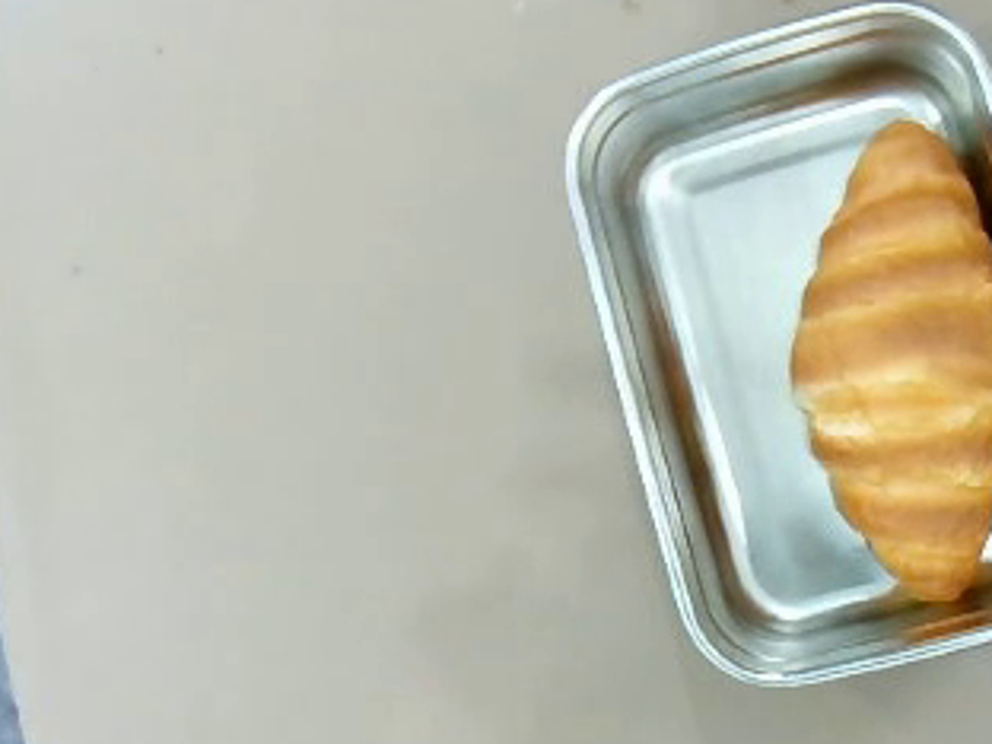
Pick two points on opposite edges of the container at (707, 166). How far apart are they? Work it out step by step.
Physical size ≈ 19.0 cm
Edges: (759, 35), (921, 656)
Size in pixels = √((921 − 759)² + (656 − 35)²) = 642 px
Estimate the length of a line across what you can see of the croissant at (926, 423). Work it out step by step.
Physical size ≈ 12.9 cm
Edges: (849, 178), (974, 576)
Size in pixels = √((974 − 849)² + (576 − 178)²) = 417 px
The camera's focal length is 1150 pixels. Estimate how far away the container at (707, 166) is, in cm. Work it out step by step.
Distance = focal length × physical size / size in pixels = 1150 × 19.0 / 642 = 34.0 cm
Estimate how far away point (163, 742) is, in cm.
44.6
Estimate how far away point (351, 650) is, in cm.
42.1
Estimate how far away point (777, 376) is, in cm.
37.4
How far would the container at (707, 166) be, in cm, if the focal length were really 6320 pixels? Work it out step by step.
Distance = focal length × physical size / size in pixels = 6320 × 19.0 / 642 = 187.0 cm
